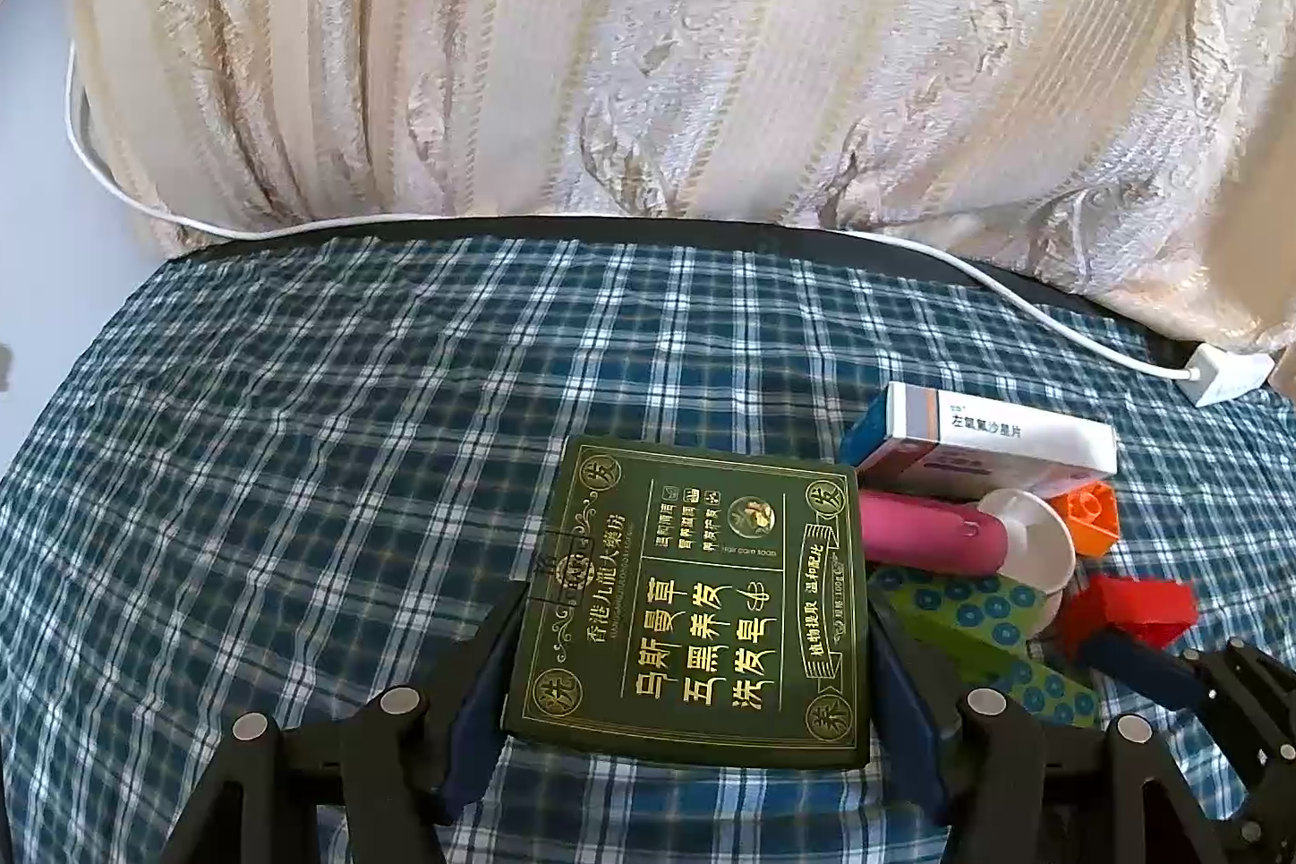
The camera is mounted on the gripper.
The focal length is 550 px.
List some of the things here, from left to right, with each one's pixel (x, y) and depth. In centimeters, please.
- pink cylindrical bottle: [925, 534]; 16.2 cm
- white plastic cup: [1041, 555]; 18.0 cm
- orange toy block: [1089, 512]; 19.7 cm

